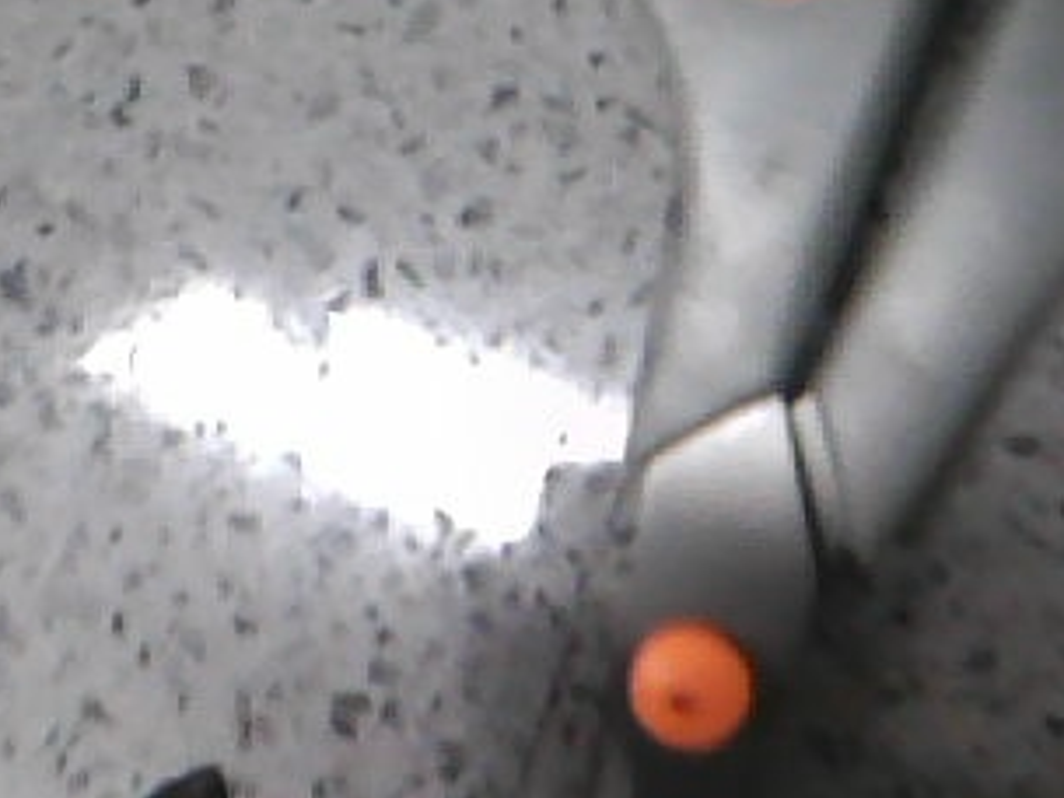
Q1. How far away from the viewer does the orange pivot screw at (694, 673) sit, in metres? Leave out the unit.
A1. 0.140

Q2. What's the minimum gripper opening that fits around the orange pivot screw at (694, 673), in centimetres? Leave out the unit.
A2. 1.0

